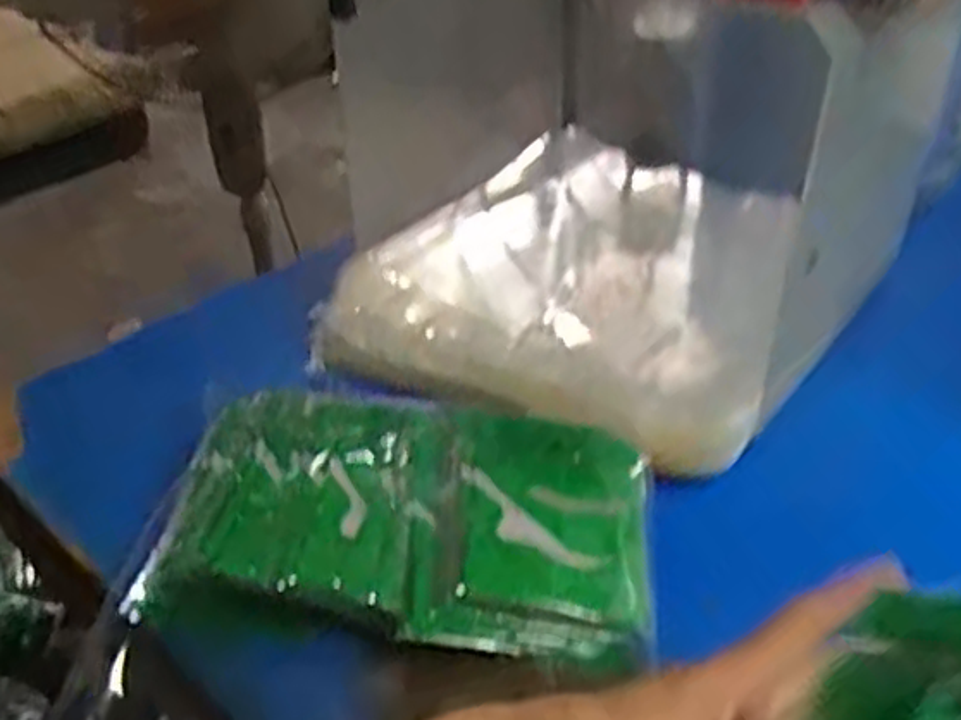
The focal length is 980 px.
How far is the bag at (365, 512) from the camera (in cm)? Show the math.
Edge pixels: (139, 575), (652, 633)
Real span: about 29.6 cm
Span in pixels = sqrt((652 - 139)^2 + (633 - 575)^2) = 516 px
Distance = focal length * real span / span in pixels = 980 * 29.6 / 516 = 56.2 cm
